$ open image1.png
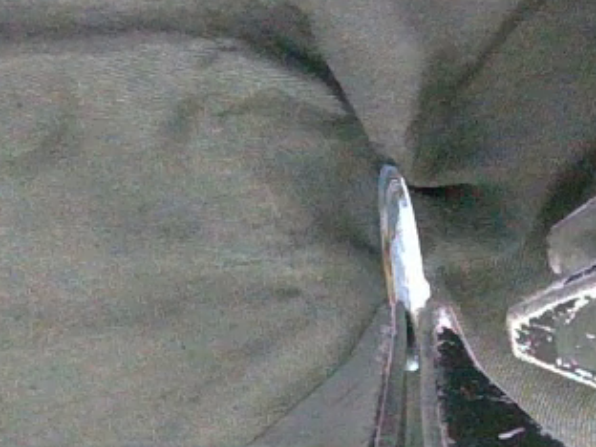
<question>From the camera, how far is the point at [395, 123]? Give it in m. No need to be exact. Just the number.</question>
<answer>0.14</answer>
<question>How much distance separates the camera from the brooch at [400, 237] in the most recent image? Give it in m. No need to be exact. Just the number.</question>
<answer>0.15</answer>
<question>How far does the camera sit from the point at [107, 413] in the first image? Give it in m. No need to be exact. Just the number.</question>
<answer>0.18</answer>
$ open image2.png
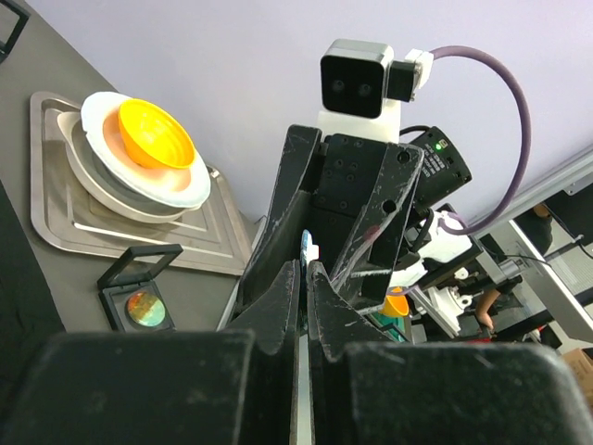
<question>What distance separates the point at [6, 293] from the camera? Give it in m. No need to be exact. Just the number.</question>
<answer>0.31</answer>
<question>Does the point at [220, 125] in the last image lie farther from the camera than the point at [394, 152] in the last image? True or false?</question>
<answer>True</answer>
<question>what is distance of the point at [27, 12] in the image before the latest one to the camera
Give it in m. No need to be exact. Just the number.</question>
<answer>0.16</answer>
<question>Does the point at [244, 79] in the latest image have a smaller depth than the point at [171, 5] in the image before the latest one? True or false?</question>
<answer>False</answer>
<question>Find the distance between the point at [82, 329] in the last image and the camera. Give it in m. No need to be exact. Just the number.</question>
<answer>0.35</answer>
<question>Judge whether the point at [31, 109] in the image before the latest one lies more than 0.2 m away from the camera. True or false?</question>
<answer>False</answer>
